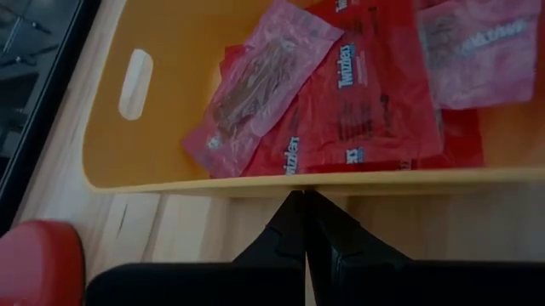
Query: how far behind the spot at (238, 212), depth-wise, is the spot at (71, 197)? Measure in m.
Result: 0.103 m.
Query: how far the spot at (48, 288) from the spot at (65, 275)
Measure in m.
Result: 0.012 m.
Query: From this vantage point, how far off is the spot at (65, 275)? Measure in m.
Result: 0.224 m.
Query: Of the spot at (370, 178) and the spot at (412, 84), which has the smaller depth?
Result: The spot at (370, 178).
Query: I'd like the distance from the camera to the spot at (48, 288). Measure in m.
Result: 0.215 m.
